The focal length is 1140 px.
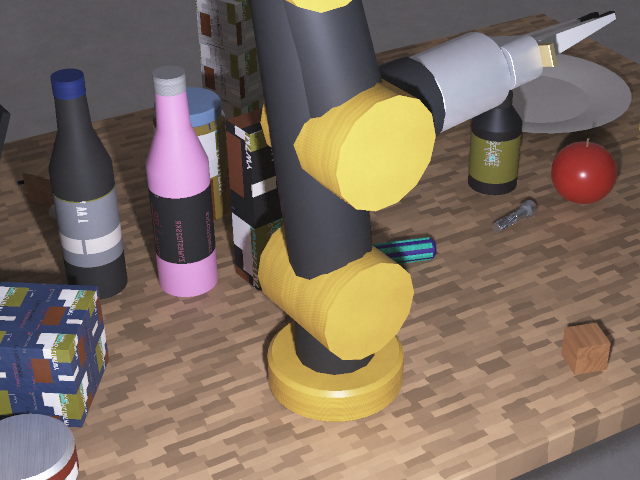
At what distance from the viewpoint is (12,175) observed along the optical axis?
4.424ft

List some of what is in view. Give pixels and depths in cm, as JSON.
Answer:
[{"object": "bottle", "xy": [495, 149], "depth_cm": 126.1}, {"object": "block", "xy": [585, 348], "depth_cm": 101.5}]

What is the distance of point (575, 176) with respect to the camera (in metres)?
1.236

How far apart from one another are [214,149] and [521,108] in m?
0.459

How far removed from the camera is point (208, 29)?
1367 millimetres

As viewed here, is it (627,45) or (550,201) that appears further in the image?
(627,45)

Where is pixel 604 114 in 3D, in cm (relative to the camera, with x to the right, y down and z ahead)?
(35.6, -15.7, 142.8)

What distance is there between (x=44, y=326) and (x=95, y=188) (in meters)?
0.165

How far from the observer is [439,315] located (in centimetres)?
110.7

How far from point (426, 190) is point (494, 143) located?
98 mm

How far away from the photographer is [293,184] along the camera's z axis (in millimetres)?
875

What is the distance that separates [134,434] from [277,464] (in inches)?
5.08

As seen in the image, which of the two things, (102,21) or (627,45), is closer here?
(627,45)

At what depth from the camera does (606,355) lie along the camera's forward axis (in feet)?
3.363

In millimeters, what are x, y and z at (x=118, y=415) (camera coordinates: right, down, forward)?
(-176, 153, 993)

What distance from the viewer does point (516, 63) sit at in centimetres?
91.8

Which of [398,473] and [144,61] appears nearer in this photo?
[398,473]

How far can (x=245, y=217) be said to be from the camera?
1111mm
